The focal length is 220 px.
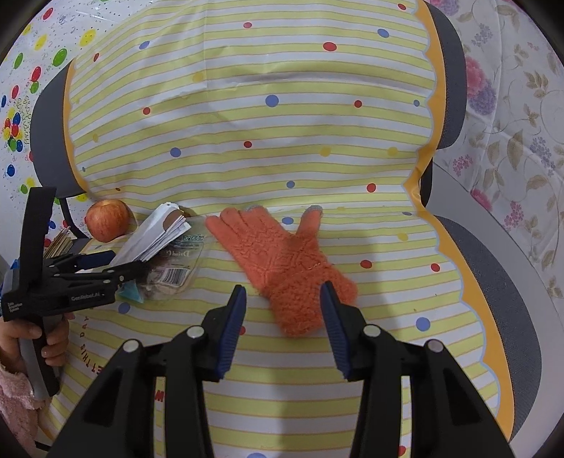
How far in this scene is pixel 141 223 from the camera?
0.320 m

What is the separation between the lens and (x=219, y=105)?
0.215 m

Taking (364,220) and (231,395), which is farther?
(364,220)

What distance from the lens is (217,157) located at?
258mm

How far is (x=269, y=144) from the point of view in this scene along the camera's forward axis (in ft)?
0.829

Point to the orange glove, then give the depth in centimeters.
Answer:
(282, 260), 21.2 centimeters

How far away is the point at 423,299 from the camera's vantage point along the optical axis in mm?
171

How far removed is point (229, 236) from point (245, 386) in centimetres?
15.5

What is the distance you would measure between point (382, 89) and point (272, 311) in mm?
267

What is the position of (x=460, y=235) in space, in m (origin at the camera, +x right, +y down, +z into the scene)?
(0.236, 0.006, 0.222)

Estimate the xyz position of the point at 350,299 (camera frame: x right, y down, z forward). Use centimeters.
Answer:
(5.6, 5.6, 16.6)

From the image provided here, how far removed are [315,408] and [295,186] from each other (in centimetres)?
26.0

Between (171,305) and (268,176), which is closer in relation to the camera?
(171,305)

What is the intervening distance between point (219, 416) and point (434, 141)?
0.374m

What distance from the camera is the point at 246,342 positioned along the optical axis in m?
0.158

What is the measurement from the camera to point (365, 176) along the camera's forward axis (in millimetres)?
288

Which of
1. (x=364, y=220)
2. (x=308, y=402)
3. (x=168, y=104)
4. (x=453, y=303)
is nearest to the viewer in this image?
(x=308, y=402)

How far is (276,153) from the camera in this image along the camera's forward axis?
26.2 cm
